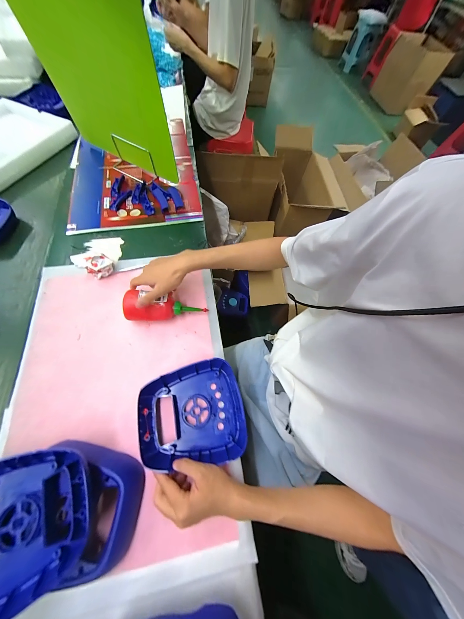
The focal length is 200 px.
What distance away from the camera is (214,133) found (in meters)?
1.21

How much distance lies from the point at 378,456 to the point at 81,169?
1.00 m

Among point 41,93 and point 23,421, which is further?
point 41,93

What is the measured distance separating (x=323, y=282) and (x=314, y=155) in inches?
56.96

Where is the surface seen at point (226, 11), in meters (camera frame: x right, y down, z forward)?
(-0.025, -1.329, 0.894)

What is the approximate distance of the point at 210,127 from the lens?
1.18 m

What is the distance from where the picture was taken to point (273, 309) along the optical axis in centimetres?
117.4

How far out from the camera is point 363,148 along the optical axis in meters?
1.35

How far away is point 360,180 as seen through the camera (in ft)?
4.34

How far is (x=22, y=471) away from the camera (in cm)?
30.1

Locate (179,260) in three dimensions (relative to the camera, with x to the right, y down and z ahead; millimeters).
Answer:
(-105, -96, 396)

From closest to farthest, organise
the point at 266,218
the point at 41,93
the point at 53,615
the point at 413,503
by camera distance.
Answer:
the point at 413,503 → the point at 53,615 → the point at 41,93 → the point at 266,218

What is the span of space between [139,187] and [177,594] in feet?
2.88

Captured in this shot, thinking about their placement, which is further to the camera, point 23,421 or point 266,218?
point 266,218

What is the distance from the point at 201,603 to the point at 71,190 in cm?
97.5

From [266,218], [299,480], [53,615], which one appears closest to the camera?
[53,615]

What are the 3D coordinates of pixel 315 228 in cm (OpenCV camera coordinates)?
(15.4, -14.8, 36.8)

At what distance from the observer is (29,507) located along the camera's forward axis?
283 mm

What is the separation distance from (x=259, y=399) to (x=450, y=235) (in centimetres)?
51.4

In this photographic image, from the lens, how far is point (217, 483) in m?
0.30

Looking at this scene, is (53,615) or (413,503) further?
(53,615)

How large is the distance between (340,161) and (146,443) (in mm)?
1824

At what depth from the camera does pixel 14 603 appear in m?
0.25
